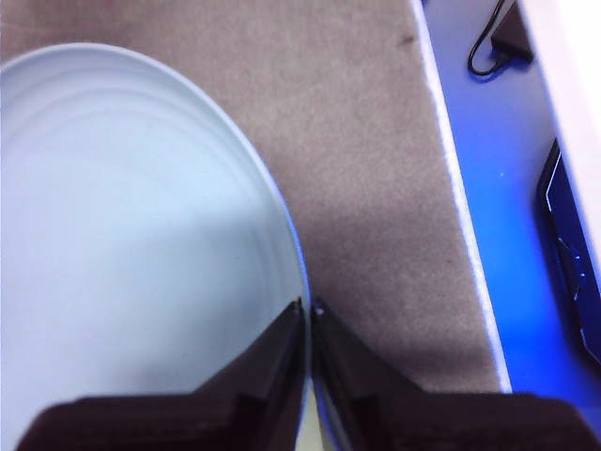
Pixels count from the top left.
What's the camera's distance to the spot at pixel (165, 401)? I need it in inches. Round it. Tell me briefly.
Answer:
It's about 2 in away.
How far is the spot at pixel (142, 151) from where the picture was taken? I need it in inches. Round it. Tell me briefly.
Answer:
Close to 7 in.
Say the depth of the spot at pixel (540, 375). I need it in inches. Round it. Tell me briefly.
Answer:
Roughly 33 in from the viewpoint.
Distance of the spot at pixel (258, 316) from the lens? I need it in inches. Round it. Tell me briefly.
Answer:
Roughly 6 in from the viewpoint.
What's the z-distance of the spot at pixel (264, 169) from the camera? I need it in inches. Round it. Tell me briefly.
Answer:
6 in, roughly.
